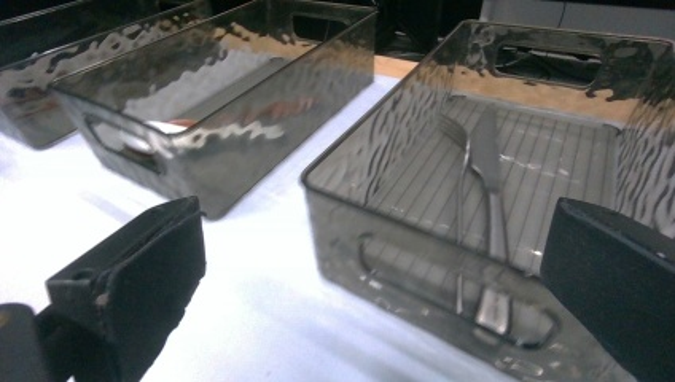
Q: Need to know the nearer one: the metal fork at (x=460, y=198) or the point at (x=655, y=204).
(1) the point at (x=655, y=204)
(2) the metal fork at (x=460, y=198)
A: 1
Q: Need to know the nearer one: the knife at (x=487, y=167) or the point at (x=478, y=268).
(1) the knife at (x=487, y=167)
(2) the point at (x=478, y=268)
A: 2
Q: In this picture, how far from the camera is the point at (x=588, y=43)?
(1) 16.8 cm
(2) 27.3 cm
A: 2
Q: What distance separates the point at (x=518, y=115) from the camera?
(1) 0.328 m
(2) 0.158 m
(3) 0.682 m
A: 1
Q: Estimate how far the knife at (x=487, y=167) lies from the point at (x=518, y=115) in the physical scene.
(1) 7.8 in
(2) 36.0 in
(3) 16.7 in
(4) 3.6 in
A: 4
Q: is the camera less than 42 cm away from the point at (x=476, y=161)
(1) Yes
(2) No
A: 1
